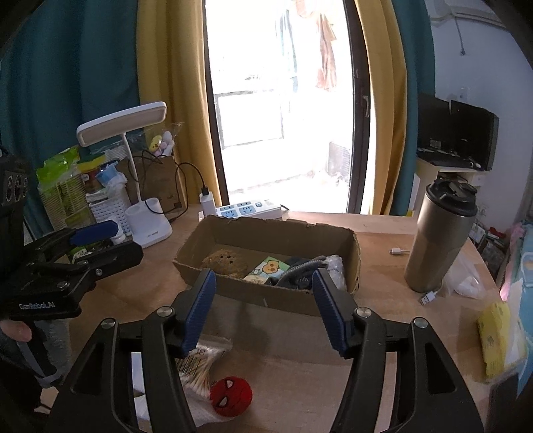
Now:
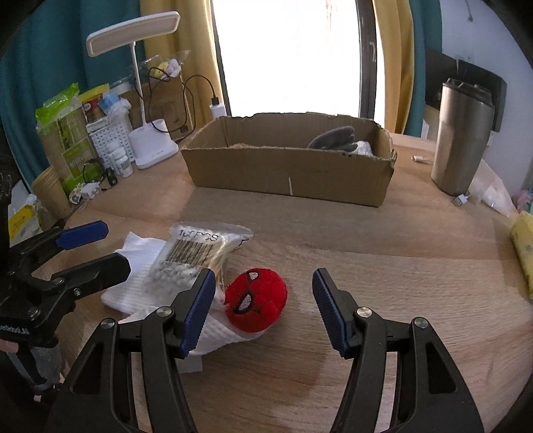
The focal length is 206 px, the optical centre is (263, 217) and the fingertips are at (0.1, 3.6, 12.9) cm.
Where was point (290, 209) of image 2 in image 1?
[264, 321]
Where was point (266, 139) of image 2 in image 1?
[249, 240]
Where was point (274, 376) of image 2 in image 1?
out of view
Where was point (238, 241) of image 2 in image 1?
[220, 353]
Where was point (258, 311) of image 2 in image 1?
[231, 408]
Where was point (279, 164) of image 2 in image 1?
[254, 290]
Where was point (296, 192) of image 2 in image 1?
[270, 306]
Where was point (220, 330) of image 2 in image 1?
[206, 415]
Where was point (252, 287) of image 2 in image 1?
[228, 392]
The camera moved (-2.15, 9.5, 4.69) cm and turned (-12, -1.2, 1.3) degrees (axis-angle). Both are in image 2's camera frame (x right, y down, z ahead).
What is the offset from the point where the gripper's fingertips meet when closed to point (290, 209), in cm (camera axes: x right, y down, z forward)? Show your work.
In image 1: (264, 321)
Lens distortion: too large to triangulate
Depth by eye ≈ 23.3 cm
Right of the camera = (x − centre x) × depth / focal length = (290 − 263) × 23.3 / 206 = 3.1 cm
Down from the camera = (y − centre y) × depth / focal length = (209 − 217) × 23.3 / 206 = -0.9 cm
Offset = (right, down, depth) − fingertips = (3.1, -0.9, 23.3) − (0.1, 3.6, 12.9) = (3.0, -4.5, 10.4) cm
Between the fingers? no
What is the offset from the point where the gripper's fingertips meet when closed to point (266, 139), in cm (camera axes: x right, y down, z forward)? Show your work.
In image 1: (249, 240)
Lens distortion: too large to triangulate
Depth by eye ≈ 32.6 cm
Right of the camera ≈ 0.4 cm
Down from the camera ≈ -13.2 cm
Offset = (right, down, depth) − fingertips = (0.4, -13.2, 32.6) − (0.1, 3.6, 12.9) = (0.3, -16.8, 19.7) cm
Between the fingers? no
